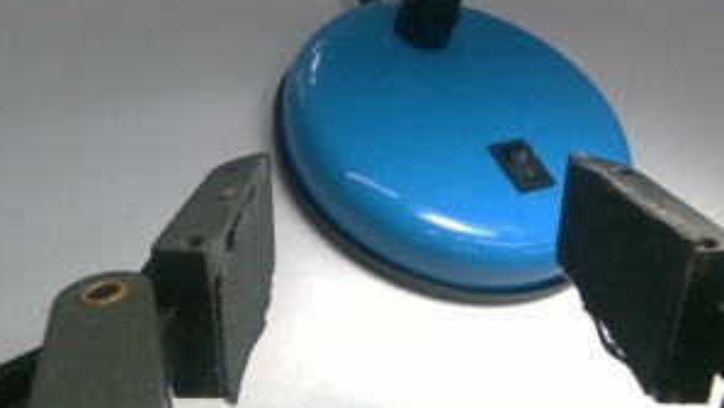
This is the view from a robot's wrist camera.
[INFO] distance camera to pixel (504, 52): 22.1 cm.
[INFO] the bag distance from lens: Not in frame.
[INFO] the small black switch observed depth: 18.2 cm.
